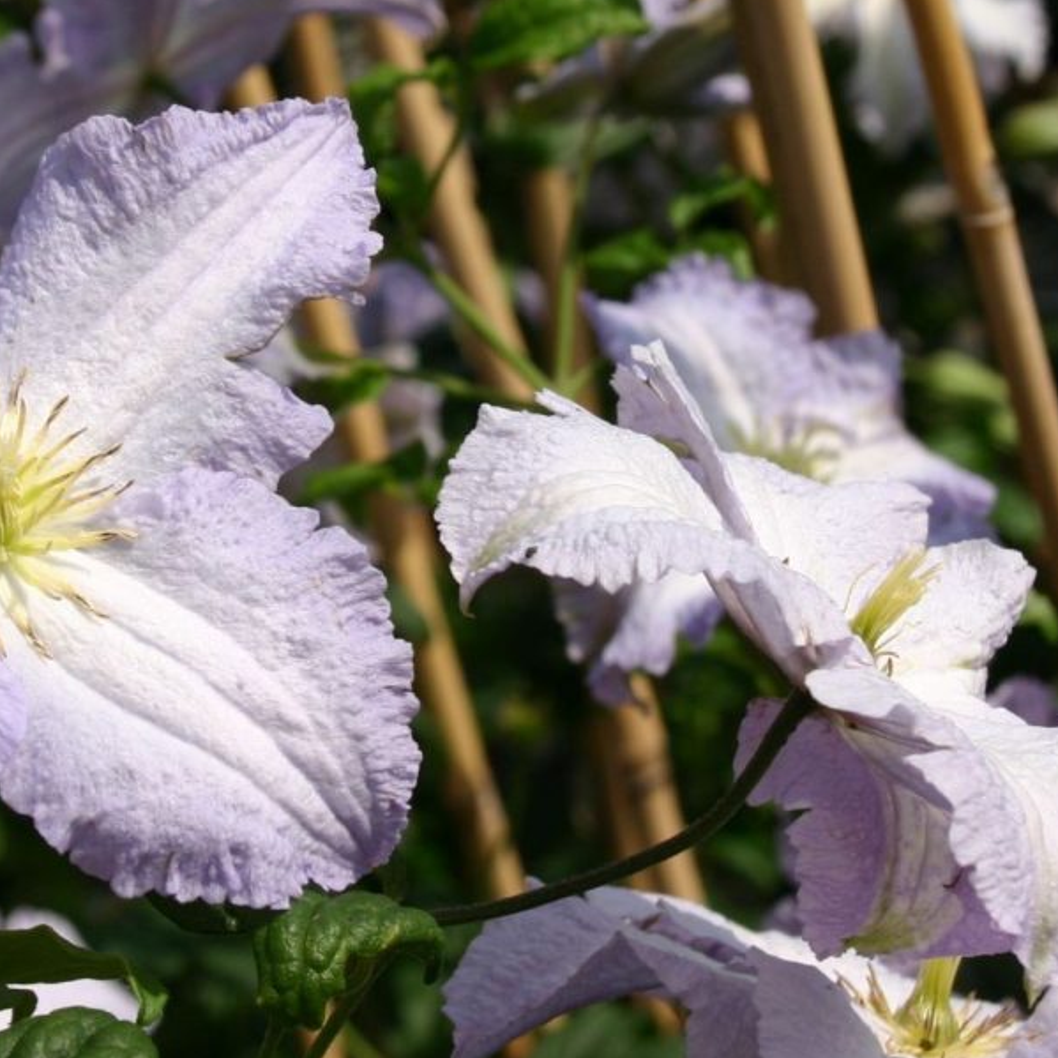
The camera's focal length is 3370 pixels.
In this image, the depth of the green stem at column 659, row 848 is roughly 33.9 cm.
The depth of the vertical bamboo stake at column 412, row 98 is 53.8 cm.
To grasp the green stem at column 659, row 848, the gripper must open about 0.2 cm.
